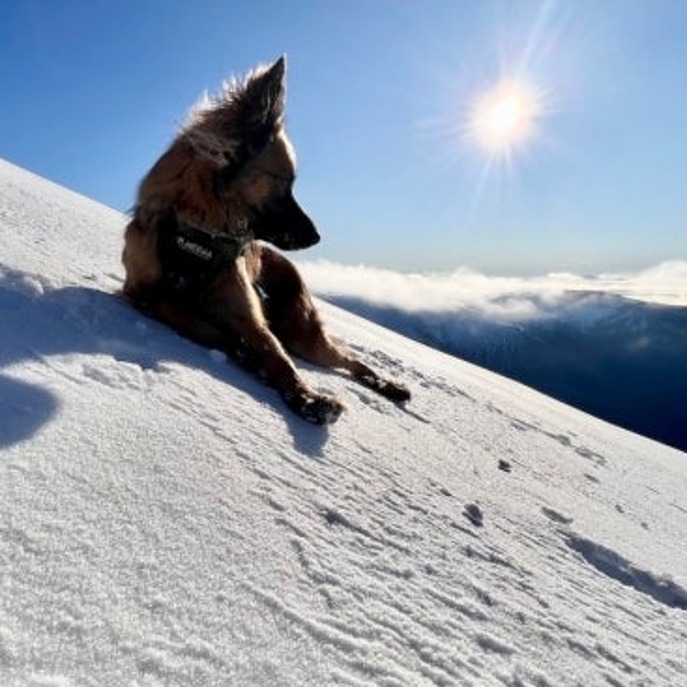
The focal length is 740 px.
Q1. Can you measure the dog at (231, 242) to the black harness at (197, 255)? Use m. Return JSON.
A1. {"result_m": 0.08}

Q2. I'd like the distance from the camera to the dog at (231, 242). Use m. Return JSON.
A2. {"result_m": 1.40}

